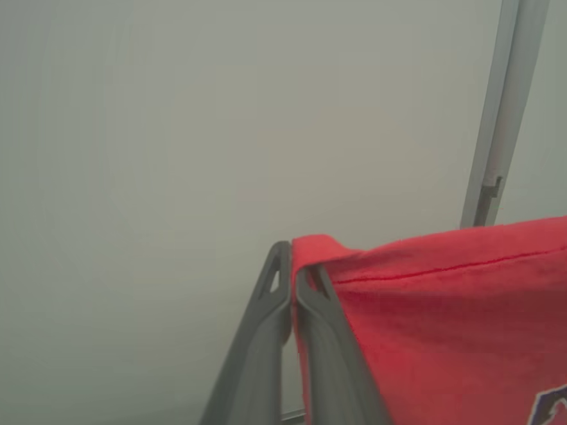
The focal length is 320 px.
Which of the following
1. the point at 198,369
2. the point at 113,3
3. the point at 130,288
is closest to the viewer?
the point at 113,3

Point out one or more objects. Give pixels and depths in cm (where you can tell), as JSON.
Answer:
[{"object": "garment", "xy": [465, 304]}, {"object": "metal post", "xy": [503, 99], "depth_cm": 42.3}]

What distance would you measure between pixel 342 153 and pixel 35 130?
336 mm

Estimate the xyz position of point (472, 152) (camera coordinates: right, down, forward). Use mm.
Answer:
(272, -86, 435)

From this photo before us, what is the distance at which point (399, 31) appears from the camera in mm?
350

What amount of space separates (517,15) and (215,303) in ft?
1.840

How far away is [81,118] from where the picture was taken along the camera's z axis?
325mm

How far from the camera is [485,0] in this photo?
1.160 feet

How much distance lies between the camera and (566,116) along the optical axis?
43.8 cm

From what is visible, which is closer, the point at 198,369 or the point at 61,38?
the point at 61,38

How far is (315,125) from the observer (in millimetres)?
376

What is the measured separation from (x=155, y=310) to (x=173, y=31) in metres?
0.342

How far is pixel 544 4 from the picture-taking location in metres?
0.371

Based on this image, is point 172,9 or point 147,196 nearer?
point 172,9

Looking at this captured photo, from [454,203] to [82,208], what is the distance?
0.495 meters

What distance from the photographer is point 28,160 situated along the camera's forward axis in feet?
1.082

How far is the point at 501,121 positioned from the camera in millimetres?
436

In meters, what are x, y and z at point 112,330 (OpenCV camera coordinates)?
(-0.230, 0.161, 0.432)
